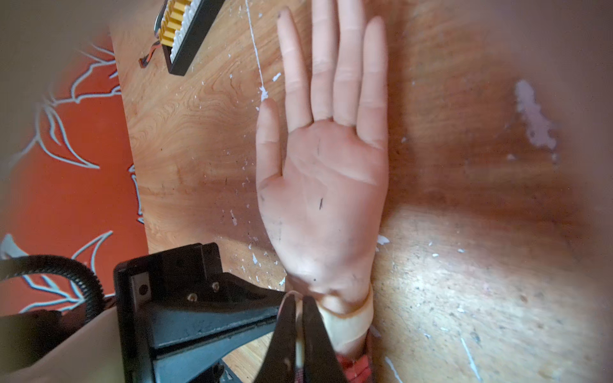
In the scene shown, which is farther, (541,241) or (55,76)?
(55,76)

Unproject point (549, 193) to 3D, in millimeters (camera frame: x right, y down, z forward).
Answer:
(103, 3, 88)

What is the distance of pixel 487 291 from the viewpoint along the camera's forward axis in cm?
10.6

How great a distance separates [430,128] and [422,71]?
2.7 centimetres

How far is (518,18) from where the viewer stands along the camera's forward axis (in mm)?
87

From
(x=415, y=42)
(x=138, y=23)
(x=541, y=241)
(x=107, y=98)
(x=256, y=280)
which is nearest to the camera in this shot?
(x=541, y=241)

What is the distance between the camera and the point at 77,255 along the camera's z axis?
524mm

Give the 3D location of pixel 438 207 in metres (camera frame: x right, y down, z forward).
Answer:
(0.075, 0.010, 0.115)

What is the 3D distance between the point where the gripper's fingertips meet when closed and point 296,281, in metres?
0.04

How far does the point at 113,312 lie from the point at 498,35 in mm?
241

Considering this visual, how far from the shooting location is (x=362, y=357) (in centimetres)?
13.7

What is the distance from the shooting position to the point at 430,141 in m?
0.11

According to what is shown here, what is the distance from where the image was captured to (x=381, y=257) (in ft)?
0.46

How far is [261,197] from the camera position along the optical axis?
0.465ft

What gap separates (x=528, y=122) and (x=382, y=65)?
0.217ft

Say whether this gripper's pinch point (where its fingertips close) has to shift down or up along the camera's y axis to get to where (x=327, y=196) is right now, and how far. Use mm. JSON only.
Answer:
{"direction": "up", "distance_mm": 46}

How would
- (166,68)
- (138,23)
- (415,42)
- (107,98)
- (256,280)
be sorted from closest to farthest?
(415,42) → (256,280) → (166,68) → (138,23) → (107,98)

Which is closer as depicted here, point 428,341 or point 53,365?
point 53,365

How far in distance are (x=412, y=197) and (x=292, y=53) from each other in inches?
4.35

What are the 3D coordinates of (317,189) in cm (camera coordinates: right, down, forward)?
(1.0, 0.1, 12.1)

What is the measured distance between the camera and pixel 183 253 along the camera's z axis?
0.533ft

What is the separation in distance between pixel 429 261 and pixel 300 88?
0.407 feet

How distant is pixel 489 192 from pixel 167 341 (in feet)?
0.61

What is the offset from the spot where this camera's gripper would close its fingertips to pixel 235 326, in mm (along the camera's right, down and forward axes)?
(-37, 23, 26)

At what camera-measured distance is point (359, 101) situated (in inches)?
4.75

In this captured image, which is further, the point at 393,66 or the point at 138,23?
the point at 138,23

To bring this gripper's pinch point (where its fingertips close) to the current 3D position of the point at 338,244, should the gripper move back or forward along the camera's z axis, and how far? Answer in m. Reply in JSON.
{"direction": "forward", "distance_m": 0.022}
